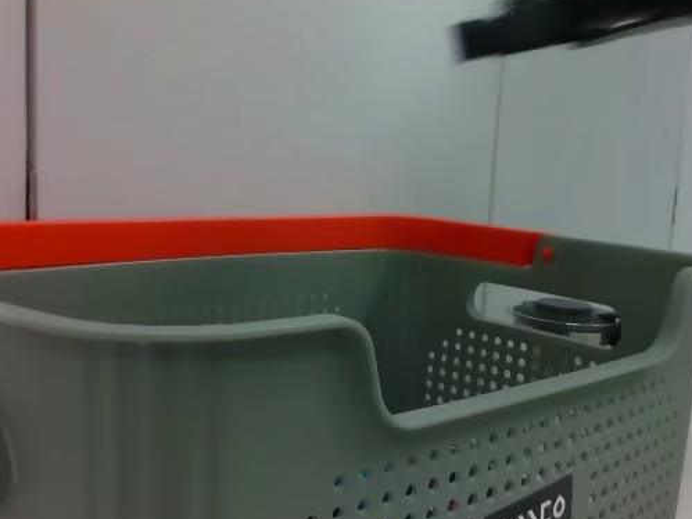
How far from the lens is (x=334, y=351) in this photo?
24.7 centimetres

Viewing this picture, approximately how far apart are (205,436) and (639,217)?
31.95 inches

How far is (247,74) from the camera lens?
54.8cm

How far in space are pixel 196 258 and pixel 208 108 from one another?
0.324 ft

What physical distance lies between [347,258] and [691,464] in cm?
34.7

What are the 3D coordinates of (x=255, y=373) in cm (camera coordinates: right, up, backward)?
(-2.5, -3.1, -23.2)

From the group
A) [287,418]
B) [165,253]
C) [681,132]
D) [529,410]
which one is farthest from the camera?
[681,132]

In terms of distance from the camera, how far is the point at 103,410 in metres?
0.23

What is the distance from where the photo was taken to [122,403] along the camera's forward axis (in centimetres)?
22.4

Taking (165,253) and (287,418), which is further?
(165,253)

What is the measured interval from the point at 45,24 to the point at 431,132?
1.050 ft

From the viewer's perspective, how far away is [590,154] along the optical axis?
85.2 centimetres

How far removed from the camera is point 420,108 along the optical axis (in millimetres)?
665

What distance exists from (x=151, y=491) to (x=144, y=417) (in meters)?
0.02

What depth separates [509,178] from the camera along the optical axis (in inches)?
30.01

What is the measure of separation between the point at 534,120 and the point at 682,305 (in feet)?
1.38

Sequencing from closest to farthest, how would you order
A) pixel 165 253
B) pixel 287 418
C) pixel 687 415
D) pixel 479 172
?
pixel 287 418
pixel 687 415
pixel 165 253
pixel 479 172

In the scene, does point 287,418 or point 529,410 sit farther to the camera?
point 529,410

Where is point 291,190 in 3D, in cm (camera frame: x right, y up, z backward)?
(-3.8, 4.8, -58.6)

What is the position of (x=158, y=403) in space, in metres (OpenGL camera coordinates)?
(-0.049, -0.037, -0.223)

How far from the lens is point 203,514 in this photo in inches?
9.12

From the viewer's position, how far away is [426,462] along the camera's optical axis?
283 millimetres

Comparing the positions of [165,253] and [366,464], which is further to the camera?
[165,253]
